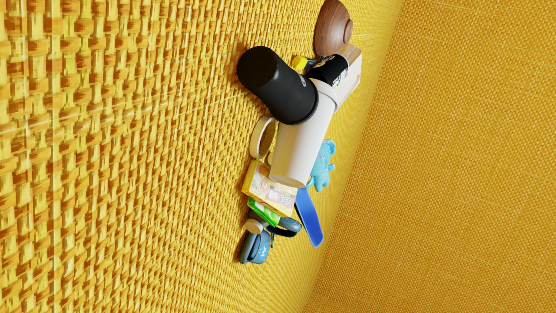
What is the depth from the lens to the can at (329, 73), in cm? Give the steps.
Edges: (305, 75), (348, 63)
Real span across the view ≈ 11.8 cm
Span in pixels = √((348 - 305)² + (75 - 63)²) = 45 px
Focal length ≈ 400 px
Depth = focal length · real span / span in pixels = 400 · 11.8 / 45 = 104.9 cm
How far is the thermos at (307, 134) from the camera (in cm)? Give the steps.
Edges: (323, 81), (280, 183)
Real span across the view ≈ 24.2 cm
Span in pixels = √((323 - 280)² + (183 - 81)²) = 111 px
Depth = focal length · real span / span in pixels = 400 · 24.2 / 111 = 87.2 cm
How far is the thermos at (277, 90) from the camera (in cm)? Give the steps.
Edges: (245, 51), (310, 117)
Real span across the view ≈ 17.0 cm
Span in pixels = √((310 - 245)² + (117 - 51)²) = 93 px
Depth = focal length · real span / span in pixels = 400 · 17.0 / 93 = 73.1 cm
